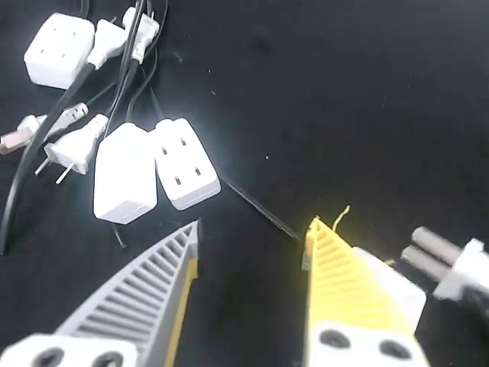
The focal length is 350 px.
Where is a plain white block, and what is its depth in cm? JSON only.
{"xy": [124, 173], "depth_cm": 18.5}
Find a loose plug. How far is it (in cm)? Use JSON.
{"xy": [69, 151], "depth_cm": 19.9}
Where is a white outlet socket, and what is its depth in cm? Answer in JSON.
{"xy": [186, 163], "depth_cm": 19.7}
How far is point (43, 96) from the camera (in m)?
0.235
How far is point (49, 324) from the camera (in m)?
0.171
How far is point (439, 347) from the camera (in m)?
0.210
